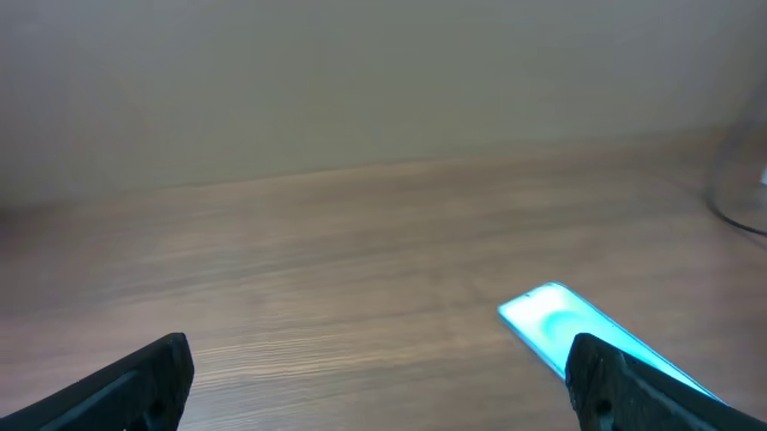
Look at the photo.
In the left-right direction, how far is the phone at (549, 315) from the fingers, in metres? Count right as positive.

0.133

How far ahead of the fingertips is the phone at (549, 315), measured along the gripper's pointing direction, in metres?

0.175

